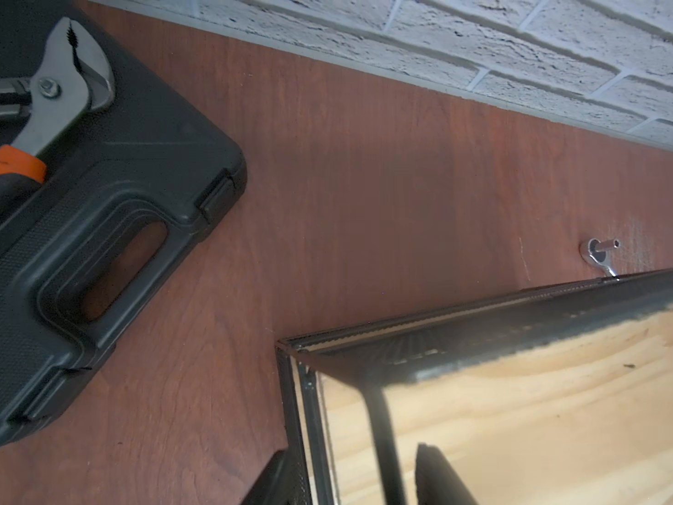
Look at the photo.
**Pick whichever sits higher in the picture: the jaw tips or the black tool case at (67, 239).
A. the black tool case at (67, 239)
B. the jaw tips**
A

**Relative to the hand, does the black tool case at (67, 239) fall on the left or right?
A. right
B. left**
B

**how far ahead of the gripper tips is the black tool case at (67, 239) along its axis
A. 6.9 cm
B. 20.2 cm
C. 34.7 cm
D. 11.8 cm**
D

